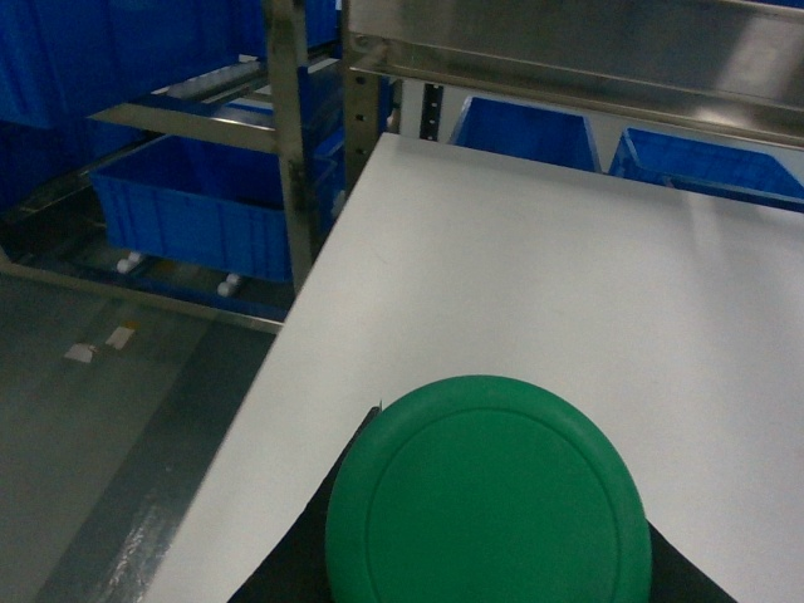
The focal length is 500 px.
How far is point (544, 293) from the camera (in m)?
0.42
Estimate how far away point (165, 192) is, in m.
0.99
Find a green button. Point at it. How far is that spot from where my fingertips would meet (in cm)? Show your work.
Where the fingertips would meet: at (454, 425), depth ≈ 10.1 cm
Green button: at (488, 496), depth ≈ 6.5 cm
Forward = object depth - fingertip depth = 6.5 - 10.1 = -3.6 cm
Right of the fingertips ≈ 0.1 cm
Down from the fingertips ≈ 0.1 cm
Total distance = √(forward² + right² + down²) = √((-3.6)² + 0.1² + 0.1²) = 3.6 cm
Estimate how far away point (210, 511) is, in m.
0.27
